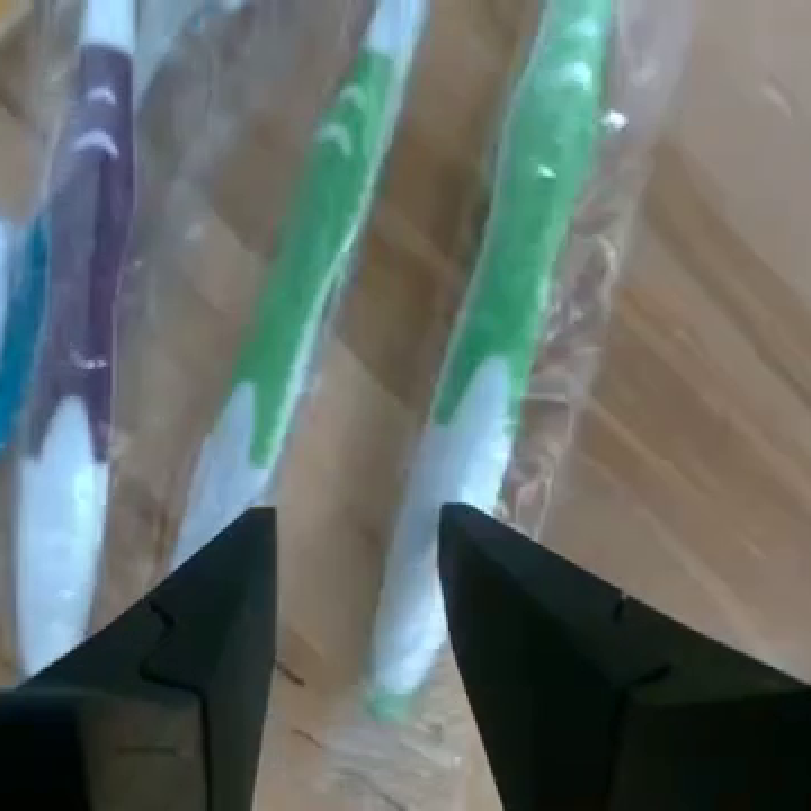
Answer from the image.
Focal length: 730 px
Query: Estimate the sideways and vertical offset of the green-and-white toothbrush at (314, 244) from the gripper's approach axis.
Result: Left 0.9 cm and up 4.1 cm
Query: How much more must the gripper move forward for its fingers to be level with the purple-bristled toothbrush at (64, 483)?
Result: 1.0 cm
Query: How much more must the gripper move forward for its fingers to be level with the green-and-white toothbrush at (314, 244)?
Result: 0.8 cm
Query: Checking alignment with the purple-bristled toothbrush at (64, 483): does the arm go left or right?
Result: Left
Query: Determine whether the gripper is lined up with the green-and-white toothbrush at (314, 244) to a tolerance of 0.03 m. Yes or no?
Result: No
